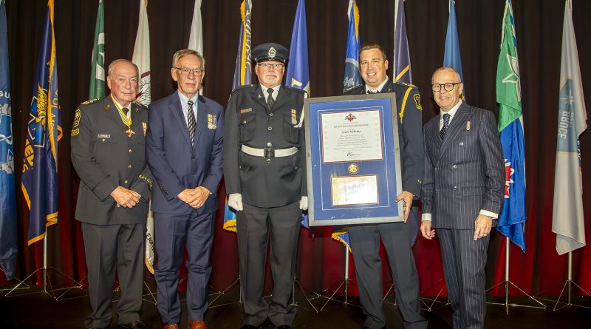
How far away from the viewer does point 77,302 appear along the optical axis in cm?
371

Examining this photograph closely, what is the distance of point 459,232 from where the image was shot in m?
2.63

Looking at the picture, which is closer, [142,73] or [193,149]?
[193,149]

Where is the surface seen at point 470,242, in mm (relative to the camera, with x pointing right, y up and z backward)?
(1078, -479, -2604)

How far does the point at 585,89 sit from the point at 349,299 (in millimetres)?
2995

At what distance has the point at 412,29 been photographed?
414cm

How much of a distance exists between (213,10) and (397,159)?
8.36 ft

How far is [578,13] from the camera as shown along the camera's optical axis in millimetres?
4074

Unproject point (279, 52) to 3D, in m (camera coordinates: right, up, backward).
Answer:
(-0.11, 0.78, -2.96)

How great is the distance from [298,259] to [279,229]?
1.30 m

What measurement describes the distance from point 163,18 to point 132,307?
2.79 metres

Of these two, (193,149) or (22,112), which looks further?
(22,112)

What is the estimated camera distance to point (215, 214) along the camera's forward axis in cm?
311

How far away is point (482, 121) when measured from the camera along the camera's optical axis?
262 cm

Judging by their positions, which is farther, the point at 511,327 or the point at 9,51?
the point at 9,51

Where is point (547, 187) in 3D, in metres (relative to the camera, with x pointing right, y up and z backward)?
(2.39, -0.22, -4.01)

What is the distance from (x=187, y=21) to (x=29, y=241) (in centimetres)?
254

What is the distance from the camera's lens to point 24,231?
4.29 meters

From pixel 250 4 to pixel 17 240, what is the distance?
312 cm

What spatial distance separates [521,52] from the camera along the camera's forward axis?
406cm

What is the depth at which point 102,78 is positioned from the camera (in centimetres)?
393
